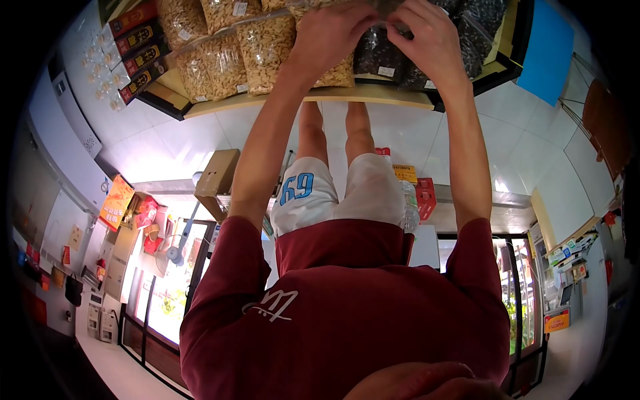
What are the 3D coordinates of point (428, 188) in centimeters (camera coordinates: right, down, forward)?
(88.0, -18.1, 162.2)

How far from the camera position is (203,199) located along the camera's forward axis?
1.486 meters

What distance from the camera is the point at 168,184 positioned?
2.258m

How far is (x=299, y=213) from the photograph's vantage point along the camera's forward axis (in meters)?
0.572

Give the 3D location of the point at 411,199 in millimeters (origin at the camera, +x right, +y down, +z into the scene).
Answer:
(611, -73, 1391)

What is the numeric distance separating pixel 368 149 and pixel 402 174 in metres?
0.955

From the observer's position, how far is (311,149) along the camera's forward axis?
0.675 meters

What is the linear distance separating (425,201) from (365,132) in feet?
3.379

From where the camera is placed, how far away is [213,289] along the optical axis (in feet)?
0.703

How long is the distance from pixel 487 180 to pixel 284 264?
0.504m

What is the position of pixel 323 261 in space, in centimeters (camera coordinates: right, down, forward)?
(-0.7, 12.0, 46.7)

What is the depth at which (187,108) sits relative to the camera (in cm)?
54.4

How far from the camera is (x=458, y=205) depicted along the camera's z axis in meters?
0.320

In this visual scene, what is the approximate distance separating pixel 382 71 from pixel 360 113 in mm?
411

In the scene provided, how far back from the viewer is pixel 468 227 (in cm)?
30.3

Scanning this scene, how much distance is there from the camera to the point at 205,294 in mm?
209
